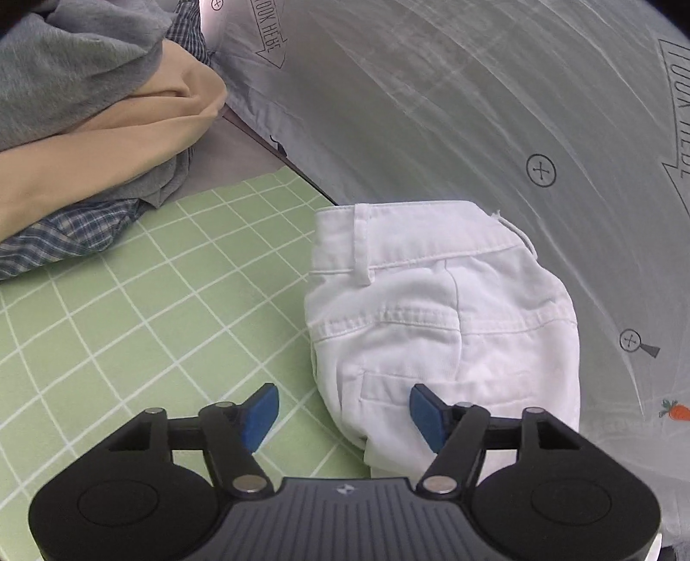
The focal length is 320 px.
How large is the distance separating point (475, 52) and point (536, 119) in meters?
0.079

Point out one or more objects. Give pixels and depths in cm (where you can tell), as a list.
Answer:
- green checked mat (129, 327): 18.3 cm
- white trousers (431, 319)

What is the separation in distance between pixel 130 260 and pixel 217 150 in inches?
8.39

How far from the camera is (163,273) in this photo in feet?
0.721

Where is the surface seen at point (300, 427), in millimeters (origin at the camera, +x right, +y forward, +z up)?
(-34, 212, -80)

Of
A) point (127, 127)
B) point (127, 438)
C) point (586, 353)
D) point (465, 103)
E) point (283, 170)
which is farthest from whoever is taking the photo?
point (283, 170)

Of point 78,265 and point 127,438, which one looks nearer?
point 127,438

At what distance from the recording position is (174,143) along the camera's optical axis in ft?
0.698

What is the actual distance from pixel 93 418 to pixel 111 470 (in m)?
0.134

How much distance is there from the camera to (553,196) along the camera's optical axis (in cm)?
22.8

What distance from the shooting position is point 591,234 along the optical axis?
221 millimetres

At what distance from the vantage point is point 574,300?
265mm

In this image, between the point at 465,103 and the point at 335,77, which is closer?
the point at 465,103

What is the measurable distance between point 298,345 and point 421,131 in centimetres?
23.2

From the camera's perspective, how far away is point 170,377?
18.3cm

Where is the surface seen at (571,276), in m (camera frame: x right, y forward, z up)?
(0.215, 0.255, 0.034)

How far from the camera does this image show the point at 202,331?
0.214m

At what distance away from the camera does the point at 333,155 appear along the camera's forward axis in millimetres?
367
